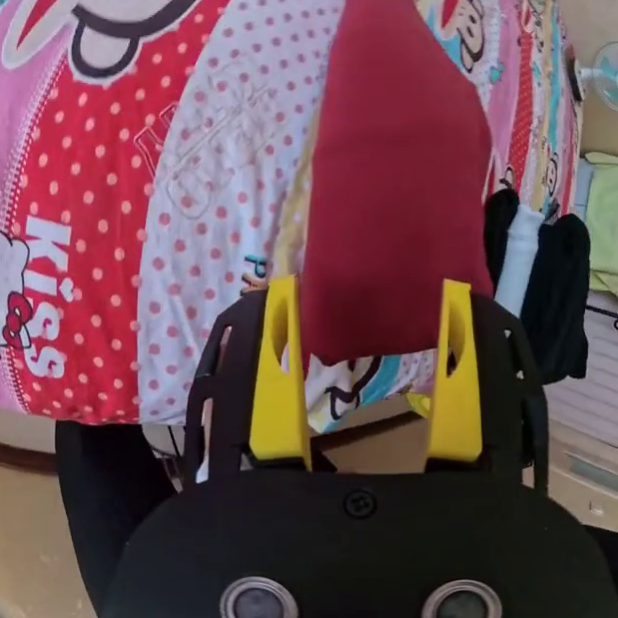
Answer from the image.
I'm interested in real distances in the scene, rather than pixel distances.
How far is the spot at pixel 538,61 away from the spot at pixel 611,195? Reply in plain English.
Approximately 1628 mm.
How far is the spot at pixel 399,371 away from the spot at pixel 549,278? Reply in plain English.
Approximately 346 mm.
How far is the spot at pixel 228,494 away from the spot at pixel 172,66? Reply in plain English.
Approximately 258 mm.
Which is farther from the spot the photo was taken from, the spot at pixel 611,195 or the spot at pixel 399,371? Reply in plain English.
The spot at pixel 611,195 is deeper.
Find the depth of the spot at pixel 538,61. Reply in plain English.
Roughly 441 mm.
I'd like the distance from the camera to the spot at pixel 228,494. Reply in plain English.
55 mm.
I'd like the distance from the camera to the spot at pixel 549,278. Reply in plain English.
Estimated at 400 mm.
